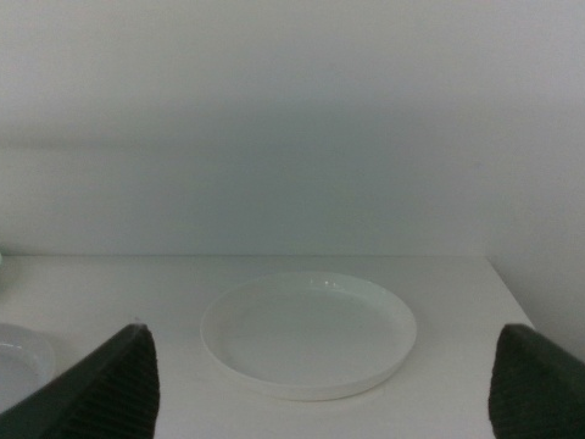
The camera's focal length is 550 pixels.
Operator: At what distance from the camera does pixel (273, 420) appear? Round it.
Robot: 16 in.
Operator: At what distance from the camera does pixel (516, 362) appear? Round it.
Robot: 4 in.
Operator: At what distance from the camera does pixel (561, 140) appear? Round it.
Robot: 24 in.
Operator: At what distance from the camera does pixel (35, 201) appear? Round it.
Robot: 25 in.
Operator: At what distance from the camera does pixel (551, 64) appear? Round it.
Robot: 23 in.
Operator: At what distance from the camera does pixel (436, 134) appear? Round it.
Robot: 24 in.
